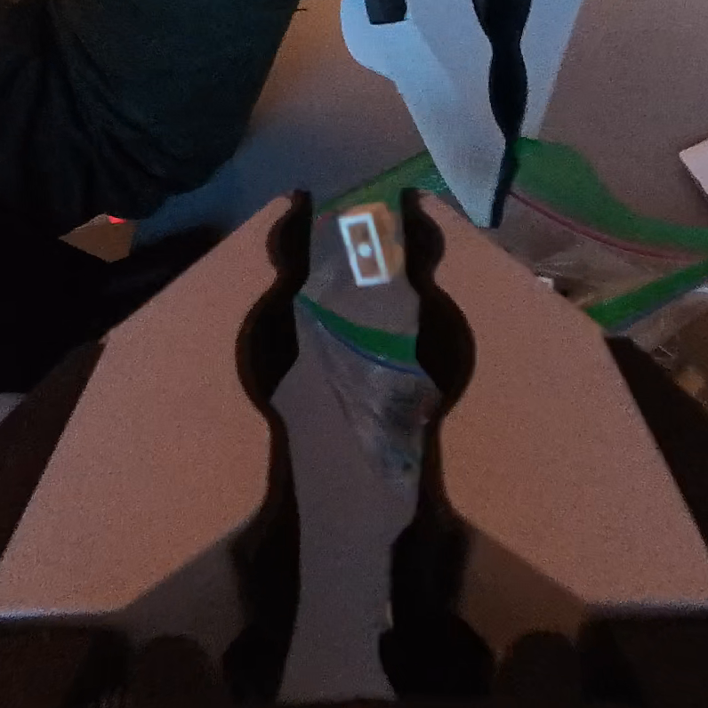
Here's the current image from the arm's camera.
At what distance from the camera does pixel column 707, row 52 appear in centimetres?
roughly 30.7 centimeters

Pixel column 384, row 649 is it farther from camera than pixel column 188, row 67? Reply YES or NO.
NO

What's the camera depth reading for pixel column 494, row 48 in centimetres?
roughly 18.0 centimeters

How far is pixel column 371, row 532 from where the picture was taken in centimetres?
roughly 29.9 centimeters

